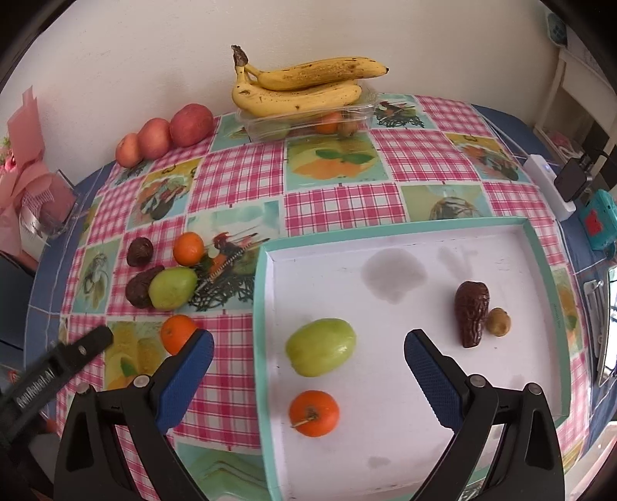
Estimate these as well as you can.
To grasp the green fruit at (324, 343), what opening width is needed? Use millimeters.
46 millimeters.
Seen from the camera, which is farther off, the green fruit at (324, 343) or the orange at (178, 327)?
The orange.
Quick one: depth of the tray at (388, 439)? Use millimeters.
136 millimeters.
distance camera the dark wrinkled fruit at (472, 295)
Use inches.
5.8 inches.
